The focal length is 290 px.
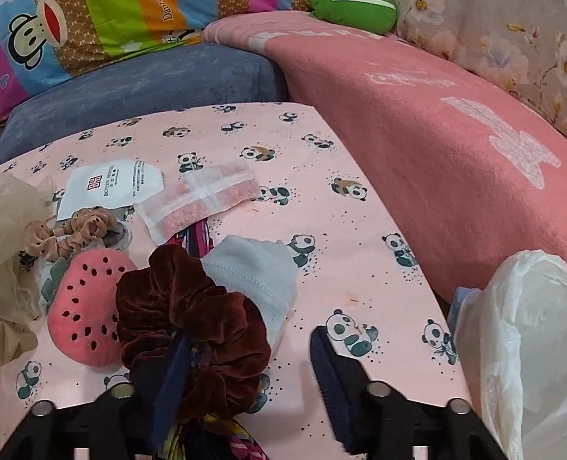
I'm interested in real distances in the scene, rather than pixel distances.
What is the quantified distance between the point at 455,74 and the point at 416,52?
0.592 ft

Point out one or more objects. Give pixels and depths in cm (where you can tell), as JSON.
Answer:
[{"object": "dark red velvet scrunchie", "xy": [194, 319], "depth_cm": 10.9}, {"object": "grey-blue cloth", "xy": [259, 273], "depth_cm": 14.4}, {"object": "tan scrunchie", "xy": [74, 232]}, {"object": "pink blanket", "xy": [458, 139], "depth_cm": 31.8}]

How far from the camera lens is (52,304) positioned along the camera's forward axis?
0.395ft

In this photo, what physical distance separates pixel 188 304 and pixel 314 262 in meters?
0.113

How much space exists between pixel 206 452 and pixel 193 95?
2.082 feet

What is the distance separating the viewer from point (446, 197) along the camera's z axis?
357 mm

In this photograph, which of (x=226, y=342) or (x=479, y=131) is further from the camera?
(x=479, y=131)

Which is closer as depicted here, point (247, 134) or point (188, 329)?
point (188, 329)

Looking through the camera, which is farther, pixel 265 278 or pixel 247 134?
pixel 247 134

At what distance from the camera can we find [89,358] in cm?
12.0

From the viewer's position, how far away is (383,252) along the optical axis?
0.716 ft

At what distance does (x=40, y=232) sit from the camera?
14.1 cm

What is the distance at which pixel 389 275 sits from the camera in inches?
8.02

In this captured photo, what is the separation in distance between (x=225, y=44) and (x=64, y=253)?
2.814ft

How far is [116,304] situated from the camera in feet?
0.405

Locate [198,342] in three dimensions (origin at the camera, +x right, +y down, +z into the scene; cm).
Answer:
(-3.5, 4.7, 10.9)

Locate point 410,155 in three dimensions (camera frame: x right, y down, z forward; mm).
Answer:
(192, -115, 393)

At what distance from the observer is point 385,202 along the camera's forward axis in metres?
0.468
